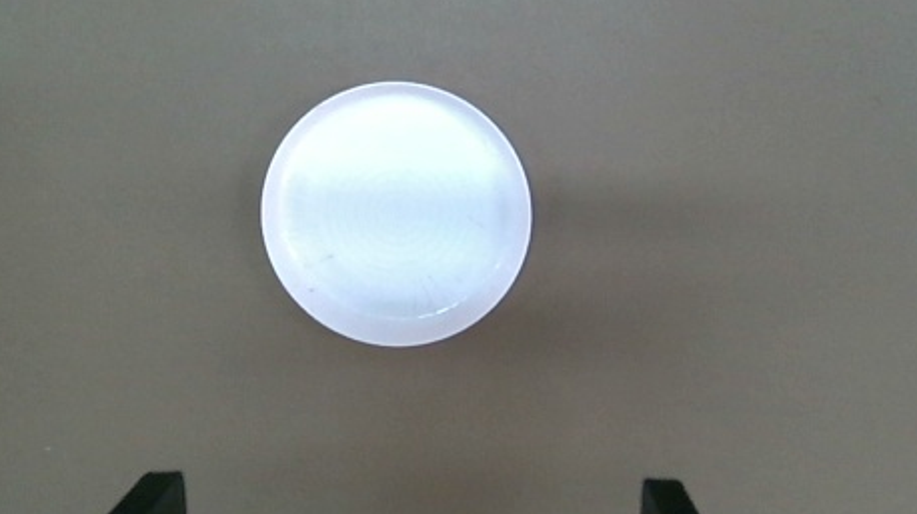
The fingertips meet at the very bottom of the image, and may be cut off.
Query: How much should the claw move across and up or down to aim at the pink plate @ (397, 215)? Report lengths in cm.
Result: left 3.8 centimeters, up 1.5 centimeters
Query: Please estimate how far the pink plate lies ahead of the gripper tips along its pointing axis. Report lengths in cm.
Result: 39.0 centimeters
